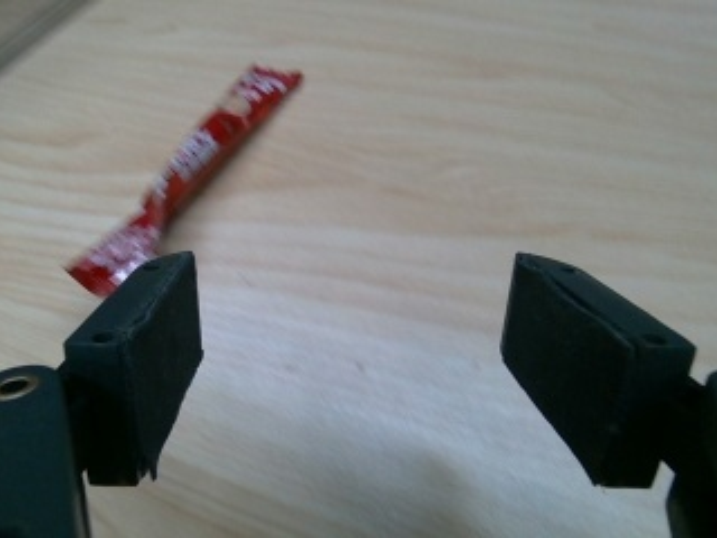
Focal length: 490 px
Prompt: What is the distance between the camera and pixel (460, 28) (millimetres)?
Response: 267

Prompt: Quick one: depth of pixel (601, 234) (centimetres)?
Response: 17.8

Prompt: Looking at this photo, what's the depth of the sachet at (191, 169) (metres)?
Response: 0.176

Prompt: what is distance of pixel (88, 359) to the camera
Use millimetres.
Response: 64

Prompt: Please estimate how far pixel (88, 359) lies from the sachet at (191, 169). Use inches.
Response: 4.9

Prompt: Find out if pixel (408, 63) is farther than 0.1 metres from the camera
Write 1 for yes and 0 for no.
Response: 1

